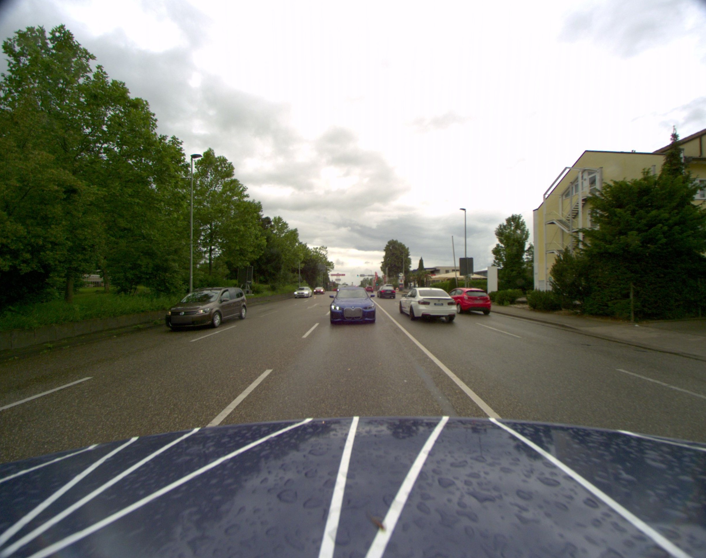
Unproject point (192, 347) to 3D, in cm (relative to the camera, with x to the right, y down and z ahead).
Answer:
(-466, 197, 769)

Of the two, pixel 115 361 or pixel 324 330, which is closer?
pixel 115 361

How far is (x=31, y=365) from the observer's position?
20.9 ft

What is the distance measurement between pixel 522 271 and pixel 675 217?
2954 cm

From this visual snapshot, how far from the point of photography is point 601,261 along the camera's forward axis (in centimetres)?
1099

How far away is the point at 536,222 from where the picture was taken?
32.7 m

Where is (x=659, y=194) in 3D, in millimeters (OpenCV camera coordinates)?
(11468, -3133, 9822)

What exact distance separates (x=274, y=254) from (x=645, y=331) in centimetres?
2882

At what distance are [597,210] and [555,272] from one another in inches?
120

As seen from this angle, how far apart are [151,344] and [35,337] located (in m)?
2.62

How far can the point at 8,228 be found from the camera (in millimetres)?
6624

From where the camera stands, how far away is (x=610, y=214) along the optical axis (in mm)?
10668

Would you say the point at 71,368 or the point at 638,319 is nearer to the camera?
the point at 71,368

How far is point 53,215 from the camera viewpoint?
7.17 m

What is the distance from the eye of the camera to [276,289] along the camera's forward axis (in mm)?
33666

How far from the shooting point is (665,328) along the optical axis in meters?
9.16

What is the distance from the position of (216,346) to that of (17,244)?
5254 mm

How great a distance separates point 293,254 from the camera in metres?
38.8

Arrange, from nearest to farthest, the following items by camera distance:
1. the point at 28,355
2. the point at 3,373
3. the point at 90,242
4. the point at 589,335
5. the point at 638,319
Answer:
the point at 3,373
the point at 28,355
the point at 90,242
the point at 589,335
the point at 638,319

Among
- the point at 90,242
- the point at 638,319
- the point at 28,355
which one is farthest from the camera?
the point at 638,319

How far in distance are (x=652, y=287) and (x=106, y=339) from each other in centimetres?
1953

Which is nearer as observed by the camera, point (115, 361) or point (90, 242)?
point (115, 361)

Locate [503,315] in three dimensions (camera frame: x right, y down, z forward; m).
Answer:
(8.40, 2.03, 14.70)
